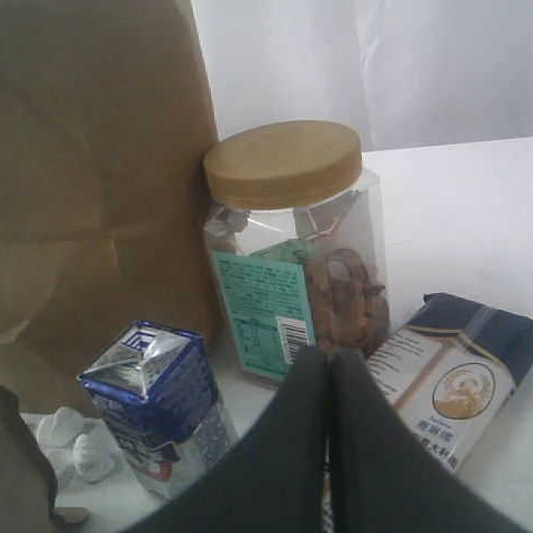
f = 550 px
Which direction, right or left, gets the gold-lidded jar over to the blue-white carton at (153, 406)? Answer: Left.
If the robot picked up the gold-lidded jar, which horizontal direction would it need to carry it to reach the dark noodle packet? Answer: Right.
As seen in the frame, should the gold-lidded jar be carried up or down to reach the dark noodle packet? Answer: Down.
In the image, to move the gold-lidded jar to the blue-white carton at (153, 406), is the direction down or up? Answer: Down.
